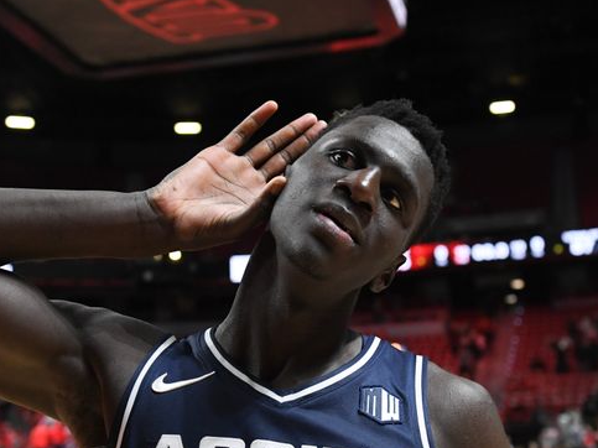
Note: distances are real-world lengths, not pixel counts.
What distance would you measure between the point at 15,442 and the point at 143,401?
592 inches

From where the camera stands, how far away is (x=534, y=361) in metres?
19.5

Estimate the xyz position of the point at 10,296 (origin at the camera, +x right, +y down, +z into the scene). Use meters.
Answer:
(-0.48, 0.12, 1.70)

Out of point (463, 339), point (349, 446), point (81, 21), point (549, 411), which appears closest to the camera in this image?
point (349, 446)

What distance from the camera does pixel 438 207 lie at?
1.98 meters

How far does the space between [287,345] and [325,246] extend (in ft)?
0.70

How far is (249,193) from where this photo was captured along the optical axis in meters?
1.81

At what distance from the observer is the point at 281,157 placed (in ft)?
6.15

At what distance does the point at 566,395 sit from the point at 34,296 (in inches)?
671

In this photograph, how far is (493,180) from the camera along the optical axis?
931 inches

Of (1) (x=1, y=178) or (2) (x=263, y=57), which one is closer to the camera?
(2) (x=263, y=57)

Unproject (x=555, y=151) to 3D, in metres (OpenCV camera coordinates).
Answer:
(5.88, -1.66, 23.50)

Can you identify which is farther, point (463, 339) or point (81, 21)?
point (463, 339)

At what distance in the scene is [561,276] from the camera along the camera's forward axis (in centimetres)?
2329

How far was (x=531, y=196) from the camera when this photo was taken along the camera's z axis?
23.1 metres

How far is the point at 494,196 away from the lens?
23324 millimetres

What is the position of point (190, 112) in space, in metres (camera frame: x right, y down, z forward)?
(-2.46, -2.53, 23.12)

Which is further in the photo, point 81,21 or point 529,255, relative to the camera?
point 529,255

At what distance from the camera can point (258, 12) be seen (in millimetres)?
6218

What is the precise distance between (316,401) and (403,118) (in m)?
0.55

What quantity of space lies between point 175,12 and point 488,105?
17.6 m

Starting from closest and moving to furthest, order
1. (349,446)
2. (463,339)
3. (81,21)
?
(349,446) → (81,21) → (463,339)

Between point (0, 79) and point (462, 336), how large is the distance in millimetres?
10897
